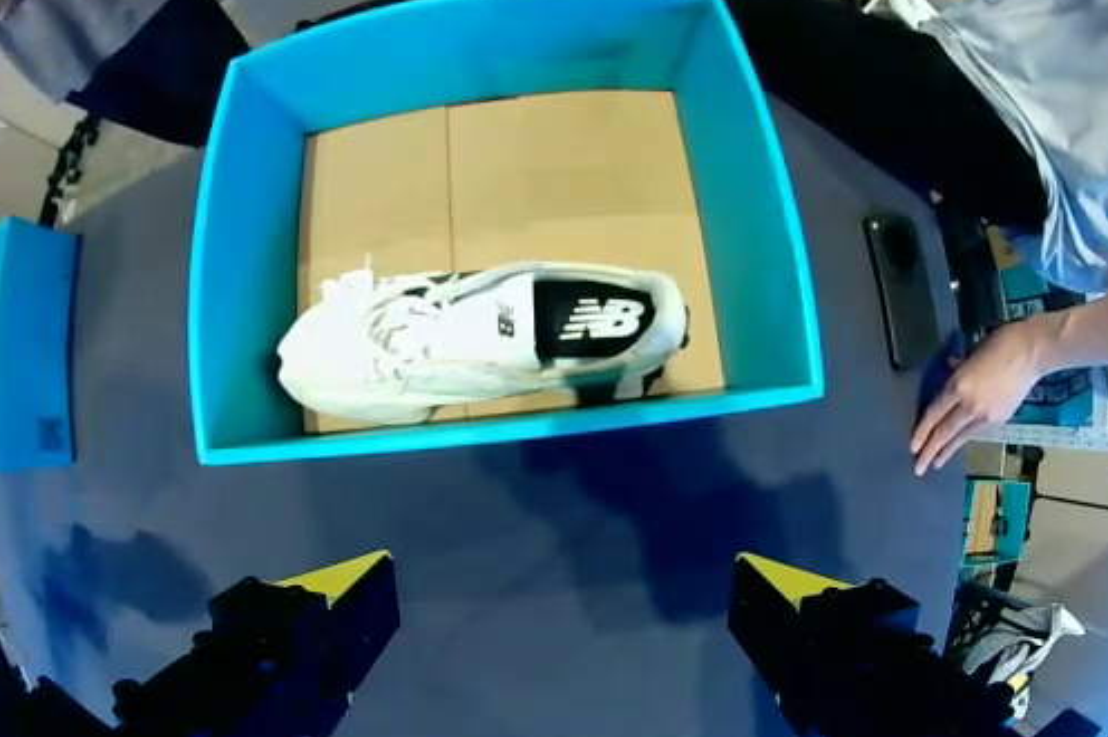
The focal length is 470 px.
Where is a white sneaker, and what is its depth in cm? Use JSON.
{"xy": [392, 349], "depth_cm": 27.5}
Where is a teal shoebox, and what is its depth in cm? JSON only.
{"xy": [541, 36], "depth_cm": 28.7}
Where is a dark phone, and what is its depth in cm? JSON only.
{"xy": [899, 264], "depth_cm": 38.0}
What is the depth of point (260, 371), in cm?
29.5
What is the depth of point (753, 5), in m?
0.332
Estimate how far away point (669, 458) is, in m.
0.373
